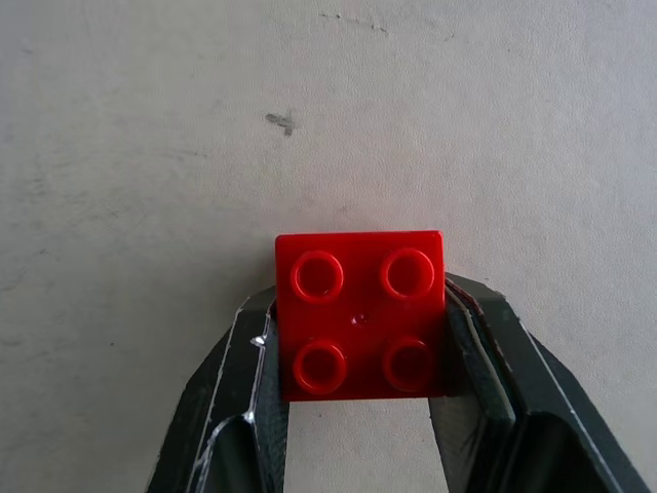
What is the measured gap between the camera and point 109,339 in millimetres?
97

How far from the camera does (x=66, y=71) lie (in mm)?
101

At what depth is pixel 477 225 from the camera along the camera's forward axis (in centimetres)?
10.4

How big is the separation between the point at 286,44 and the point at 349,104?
0.89 inches

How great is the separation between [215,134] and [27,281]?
0.193ft

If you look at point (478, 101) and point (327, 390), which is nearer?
point (327, 390)

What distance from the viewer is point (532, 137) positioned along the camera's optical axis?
106 millimetres

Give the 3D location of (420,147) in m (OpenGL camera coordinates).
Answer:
(0.025, 0.026, -0.104)

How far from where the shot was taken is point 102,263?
0.325ft

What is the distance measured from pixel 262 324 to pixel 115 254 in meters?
0.05

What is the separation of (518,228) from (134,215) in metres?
0.10

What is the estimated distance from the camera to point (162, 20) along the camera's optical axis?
102 millimetres

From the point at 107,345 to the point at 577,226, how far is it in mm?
123

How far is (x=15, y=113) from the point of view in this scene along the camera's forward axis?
10.0 cm

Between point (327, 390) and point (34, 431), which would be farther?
point (34, 431)

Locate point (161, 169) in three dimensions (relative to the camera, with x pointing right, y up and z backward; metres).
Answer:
(-0.041, 0.020, -0.101)

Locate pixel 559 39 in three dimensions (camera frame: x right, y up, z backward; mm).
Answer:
(64, 56, -107)

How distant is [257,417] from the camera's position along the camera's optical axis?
0.06 meters

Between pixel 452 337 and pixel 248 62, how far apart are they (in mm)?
83

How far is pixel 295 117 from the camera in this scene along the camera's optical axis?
10.3cm
